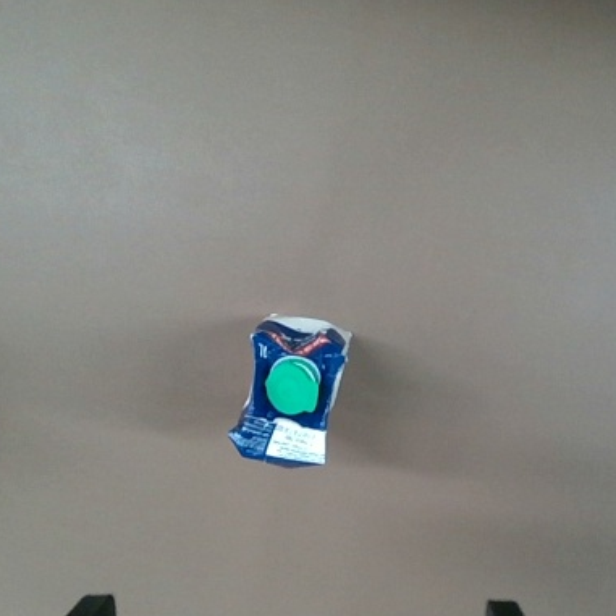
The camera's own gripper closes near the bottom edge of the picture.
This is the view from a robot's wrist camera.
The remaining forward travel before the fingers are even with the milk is 20.7 cm.
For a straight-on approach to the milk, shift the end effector 2.0 cm left and 3.2 cm up.
